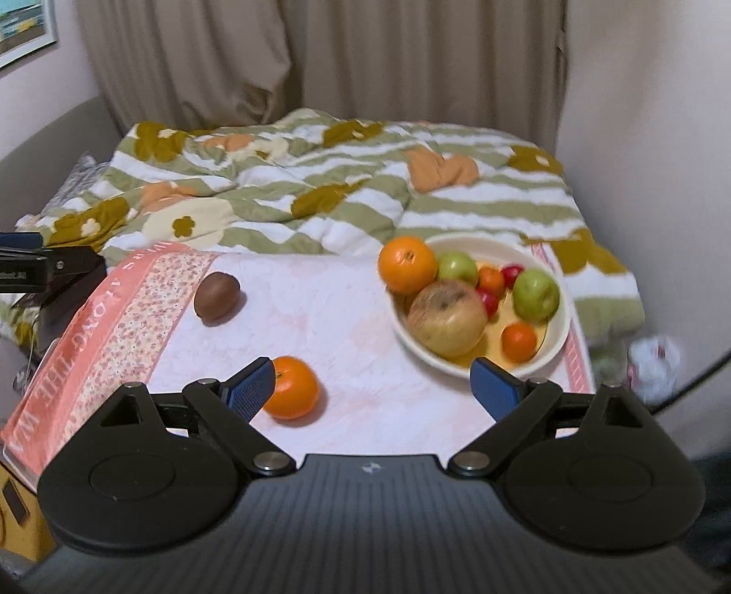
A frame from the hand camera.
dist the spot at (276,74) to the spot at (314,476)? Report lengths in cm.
140.6

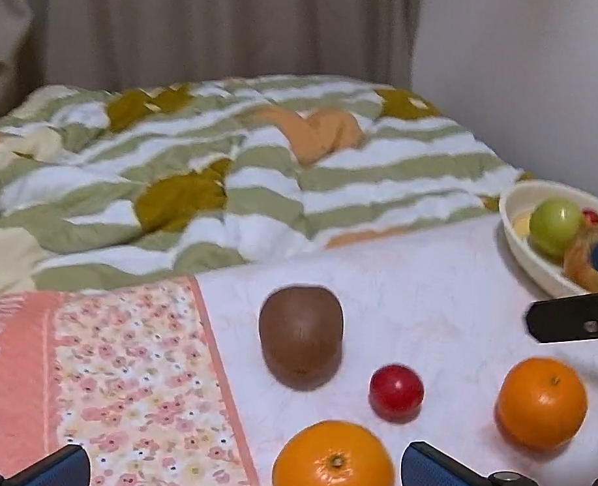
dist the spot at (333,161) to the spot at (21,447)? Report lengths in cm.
80.2

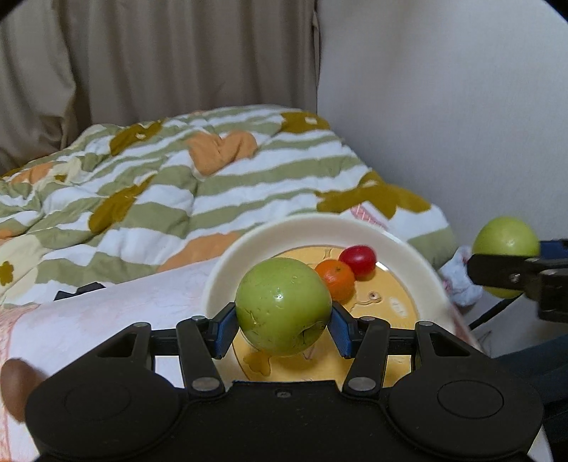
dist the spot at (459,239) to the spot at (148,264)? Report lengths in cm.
78.1

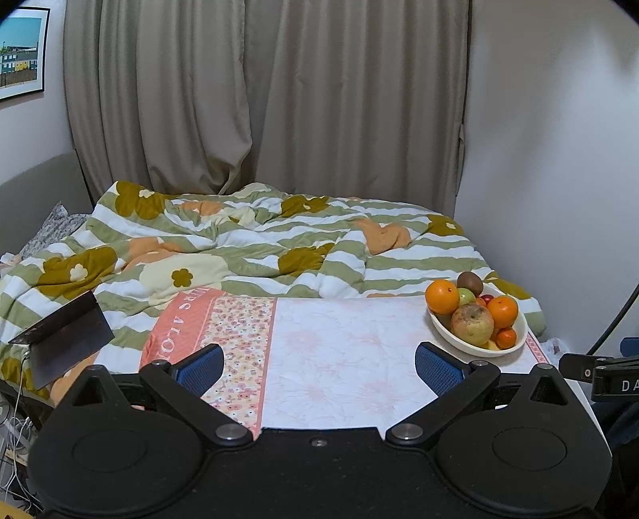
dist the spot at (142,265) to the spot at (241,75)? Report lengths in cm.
94.3

